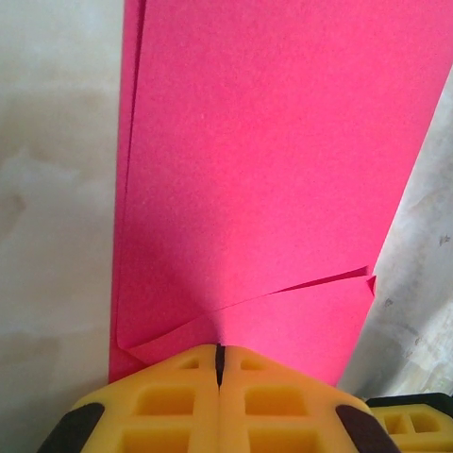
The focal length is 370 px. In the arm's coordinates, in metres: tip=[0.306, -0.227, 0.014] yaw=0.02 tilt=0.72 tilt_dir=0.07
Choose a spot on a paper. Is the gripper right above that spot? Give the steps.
Paper: pixel (282, 115)
Going straight down, the gripper lands at: (213, 359)
Offset right in the image ≈ 0.017 m
Offset up in the image ≈ 0.060 m
Image right, in the arm's axes = (cos(yaw), sin(yaw)) = (cos(0.02), sin(0.02)) = (1.000, 0.020)
Image up, in the arm's axes = (-sin(yaw), cos(yaw)) = (-0.020, 1.000)
Move = offset right * image right + offset up * image up = 0.017 * (1.000, 0.020) + 0.060 * (-0.020, 1.000) = (0.016, 0.060) m
Goal = tip + move = (0.306, -0.227) + (0.016, 0.060) = (0.322, -0.167) m
Length of the move = sqrt(0.016^2 + 0.060^2) = 0.062 m
Lined up (within 0.02 m)? 0.062 >= 0.02, so no
